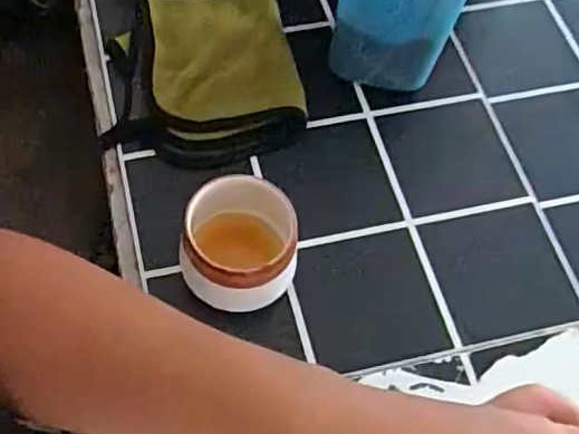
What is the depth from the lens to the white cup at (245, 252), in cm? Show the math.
Edge pixels: (238, 174), (238, 313)
Actual size parallel to the image plane ≈ 9.0 cm
Apparent size = 313 − 174 = 139 px
Focal length ≈ 640 px
Distance = focal length × actual size / apparent size = 640 × 9.0 / 139 = 41.4 cm
